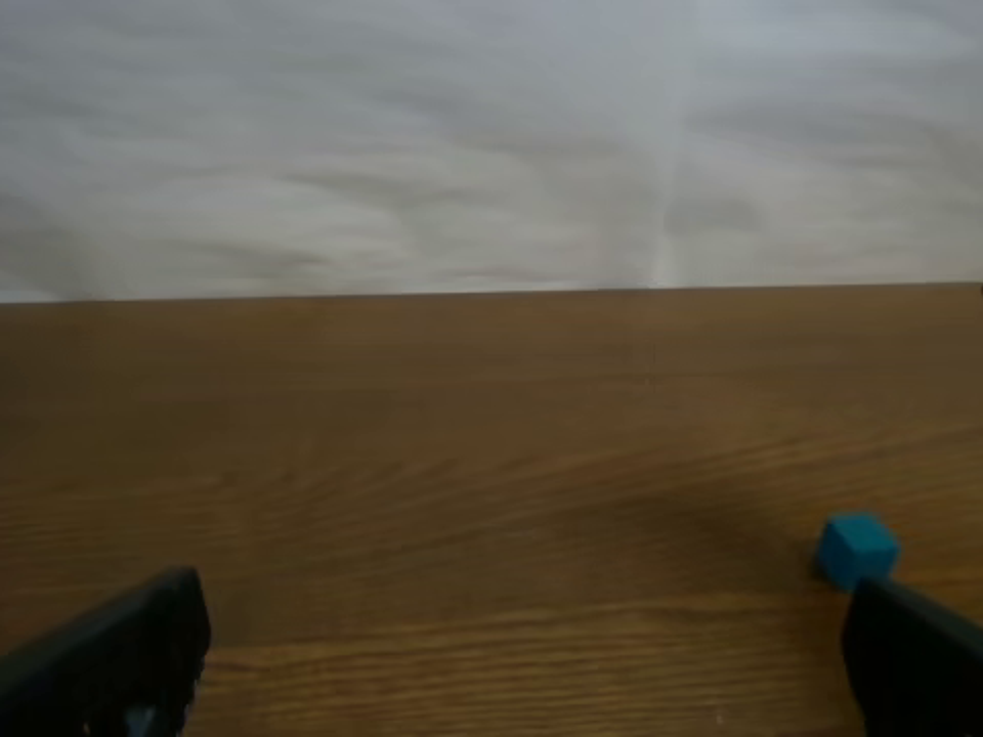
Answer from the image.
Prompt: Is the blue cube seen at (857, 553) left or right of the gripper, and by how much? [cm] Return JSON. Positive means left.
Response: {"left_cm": -15.8}

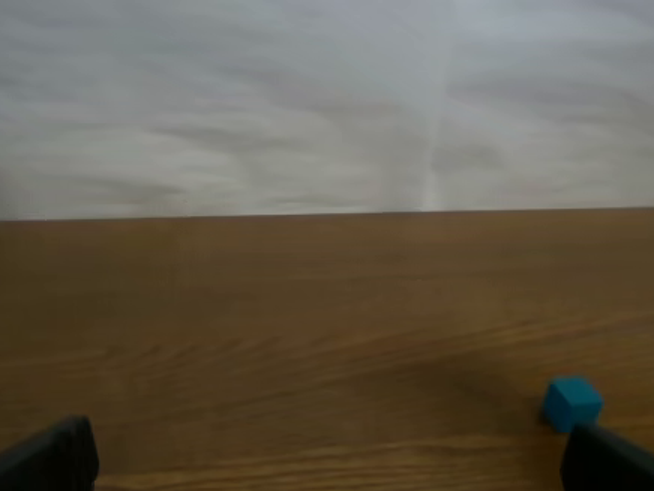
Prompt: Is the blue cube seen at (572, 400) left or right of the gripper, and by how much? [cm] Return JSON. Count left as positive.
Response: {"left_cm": -15.9}

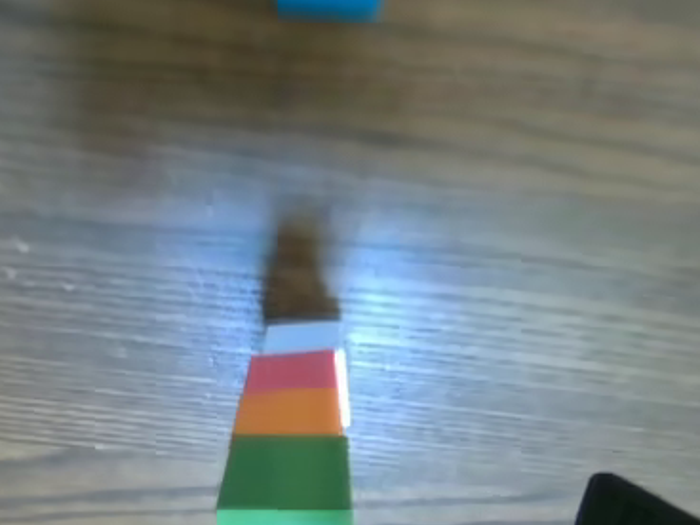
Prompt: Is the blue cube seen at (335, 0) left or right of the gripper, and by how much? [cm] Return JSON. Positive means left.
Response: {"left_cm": -1.3}

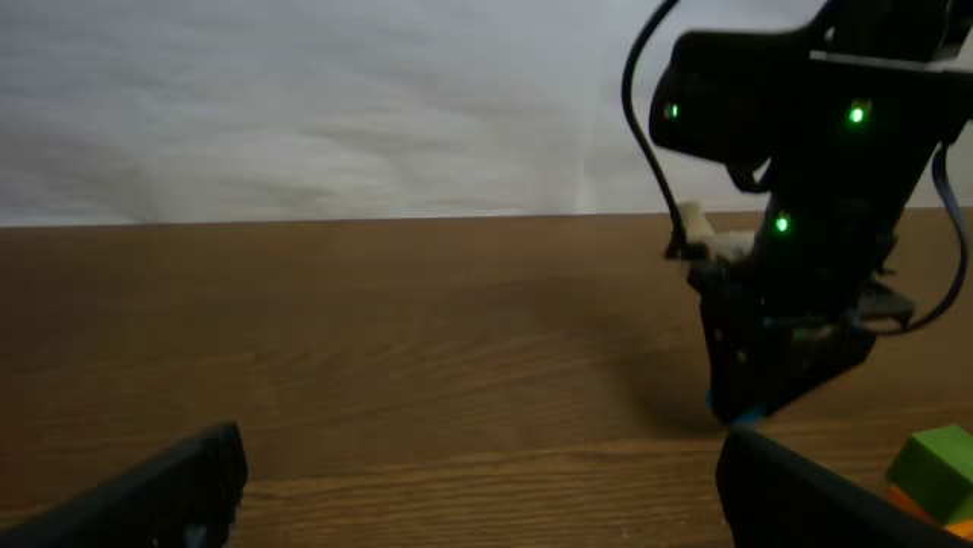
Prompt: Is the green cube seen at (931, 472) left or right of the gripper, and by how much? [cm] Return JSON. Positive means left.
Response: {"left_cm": -19.6}

